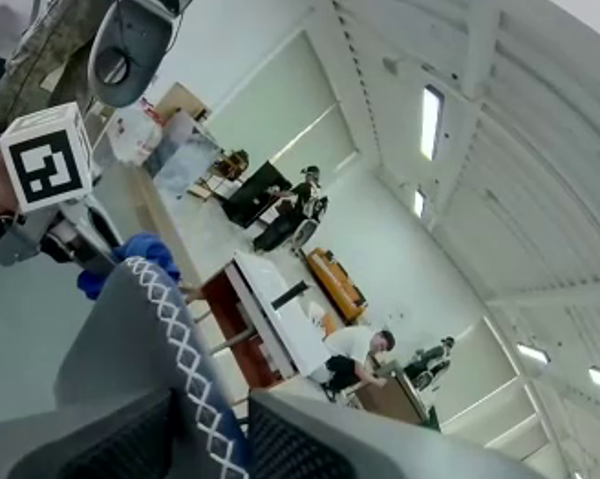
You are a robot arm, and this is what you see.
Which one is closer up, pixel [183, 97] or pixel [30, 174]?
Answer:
Pixel [30, 174].
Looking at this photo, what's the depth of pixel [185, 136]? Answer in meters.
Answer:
Roughly 2.6 meters.
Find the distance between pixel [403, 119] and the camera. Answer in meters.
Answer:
Roughly 4.0 meters.
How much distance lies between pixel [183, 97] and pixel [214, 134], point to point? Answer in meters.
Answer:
Roughly 0.8 meters.
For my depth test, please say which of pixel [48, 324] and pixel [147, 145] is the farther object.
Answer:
Pixel [147, 145].
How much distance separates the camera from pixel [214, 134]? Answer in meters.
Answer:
Roughly 3.6 meters.
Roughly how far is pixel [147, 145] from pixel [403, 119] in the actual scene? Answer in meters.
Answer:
Roughly 3.5 meters.
